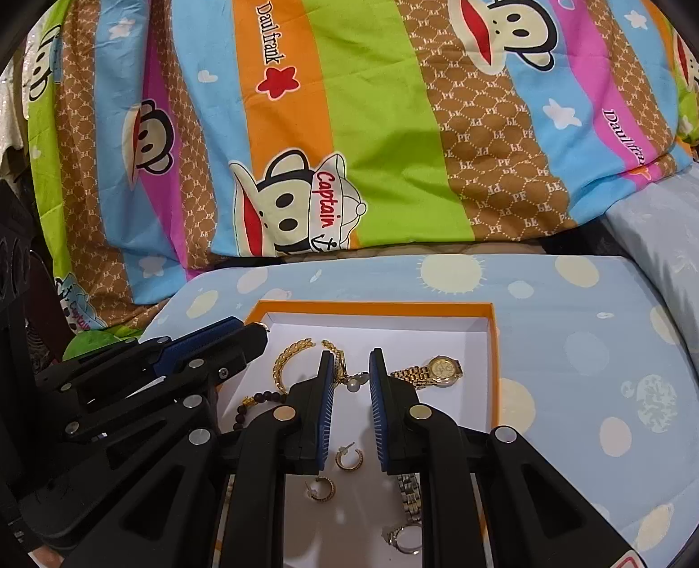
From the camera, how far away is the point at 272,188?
0.381 m

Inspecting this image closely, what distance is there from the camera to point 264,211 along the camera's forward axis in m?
0.386

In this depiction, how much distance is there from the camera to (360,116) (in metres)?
0.339

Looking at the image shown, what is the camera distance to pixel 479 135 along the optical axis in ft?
0.974

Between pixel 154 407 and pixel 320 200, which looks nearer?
pixel 154 407

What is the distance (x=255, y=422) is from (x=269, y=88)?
45.5 centimetres

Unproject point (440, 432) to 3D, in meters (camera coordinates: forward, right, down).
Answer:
(0.068, 0.026, 0.042)

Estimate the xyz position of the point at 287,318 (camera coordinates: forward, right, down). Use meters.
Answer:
(0.257, -0.058, 0.033)

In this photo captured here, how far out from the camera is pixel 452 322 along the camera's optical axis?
7.88 inches

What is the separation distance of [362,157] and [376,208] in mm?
75

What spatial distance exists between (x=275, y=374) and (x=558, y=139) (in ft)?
1.467

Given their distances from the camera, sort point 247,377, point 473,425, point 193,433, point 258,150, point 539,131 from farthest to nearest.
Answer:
1. point 258,150
2. point 539,131
3. point 247,377
4. point 473,425
5. point 193,433

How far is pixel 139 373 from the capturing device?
0.345 feet

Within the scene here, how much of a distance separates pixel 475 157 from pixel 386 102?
0.467 feet

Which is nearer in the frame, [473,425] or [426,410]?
[426,410]

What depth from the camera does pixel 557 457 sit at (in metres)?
0.107

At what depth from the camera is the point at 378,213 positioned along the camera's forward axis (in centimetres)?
37.5

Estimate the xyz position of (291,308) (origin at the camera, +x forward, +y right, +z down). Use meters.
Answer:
(0.249, -0.053, 0.022)

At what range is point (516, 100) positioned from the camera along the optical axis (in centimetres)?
27.6

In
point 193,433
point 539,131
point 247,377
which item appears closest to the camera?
point 193,433

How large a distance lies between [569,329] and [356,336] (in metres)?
0.180

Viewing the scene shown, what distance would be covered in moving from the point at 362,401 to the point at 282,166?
1.119ft
